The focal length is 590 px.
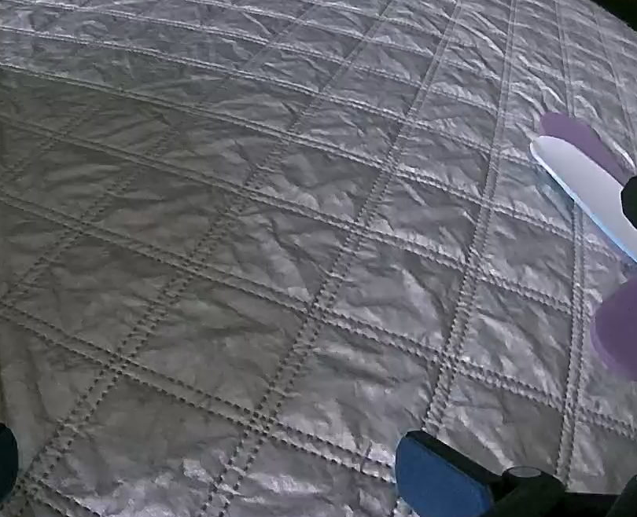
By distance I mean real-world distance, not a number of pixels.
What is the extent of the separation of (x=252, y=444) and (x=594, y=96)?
0.362 meters

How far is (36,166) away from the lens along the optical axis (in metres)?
0.237

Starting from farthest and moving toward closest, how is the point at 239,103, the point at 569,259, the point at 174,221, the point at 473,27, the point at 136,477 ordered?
the point at 473,27 → the point at 239,103 → the point at 569,259 → the point at 174,221 → the point at 136,477

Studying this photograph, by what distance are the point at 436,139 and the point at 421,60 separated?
0.098m

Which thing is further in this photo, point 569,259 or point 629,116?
point 629,116

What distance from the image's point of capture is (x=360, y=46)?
1.209 feet

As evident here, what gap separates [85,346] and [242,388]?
53 millimetres

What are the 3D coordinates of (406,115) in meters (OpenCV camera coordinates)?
(0.050, -0.078, 0.314)

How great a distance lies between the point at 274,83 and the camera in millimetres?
313

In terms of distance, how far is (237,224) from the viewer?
0.228 m

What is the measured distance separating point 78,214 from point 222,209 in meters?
0.058

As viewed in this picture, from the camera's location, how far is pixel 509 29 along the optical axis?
45.3 cm

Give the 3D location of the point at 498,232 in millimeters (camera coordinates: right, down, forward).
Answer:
(80, -12, 252)

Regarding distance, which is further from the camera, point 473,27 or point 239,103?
point 473,27

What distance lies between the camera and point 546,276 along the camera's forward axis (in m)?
0.237

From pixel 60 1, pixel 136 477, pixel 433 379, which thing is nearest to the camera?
pixel 136 477

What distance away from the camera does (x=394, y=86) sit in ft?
1.095

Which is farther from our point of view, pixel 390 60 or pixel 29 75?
pixel 390 60

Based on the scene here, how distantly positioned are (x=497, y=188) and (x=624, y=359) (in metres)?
0.106

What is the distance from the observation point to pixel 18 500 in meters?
0.136

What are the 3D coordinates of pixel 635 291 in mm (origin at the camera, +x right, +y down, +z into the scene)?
(141, 11, 234)

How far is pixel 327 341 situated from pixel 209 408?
0.152 feet

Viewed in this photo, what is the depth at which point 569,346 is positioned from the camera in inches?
8.34
